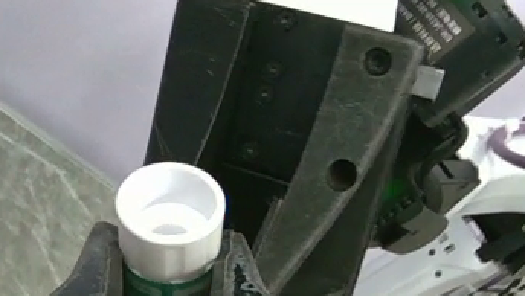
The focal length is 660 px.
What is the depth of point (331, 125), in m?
0.178
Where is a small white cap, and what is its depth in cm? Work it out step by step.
Position in the image: (168, 196)
Endpoints: (119, 224), (223, 218)
Size in pixels = sqrt((223 - 119)**2 + (224 - 218)**2) = 104 px
Actual size ~ 1.8 cm
Depth = focal length * actual size / size in pixels = 660 * 1.8 / 104 = 11.4 cm
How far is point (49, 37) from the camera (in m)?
0.816
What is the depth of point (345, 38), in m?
0.182
